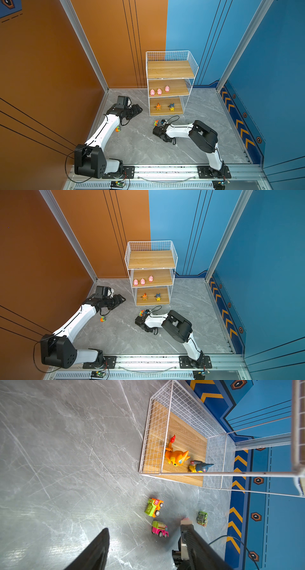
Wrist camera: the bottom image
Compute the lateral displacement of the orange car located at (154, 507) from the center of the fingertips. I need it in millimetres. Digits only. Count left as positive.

-17

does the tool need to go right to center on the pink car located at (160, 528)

Yep

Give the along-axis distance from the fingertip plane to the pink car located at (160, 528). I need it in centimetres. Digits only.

13.3

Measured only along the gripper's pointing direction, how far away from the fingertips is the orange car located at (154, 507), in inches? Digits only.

5.8

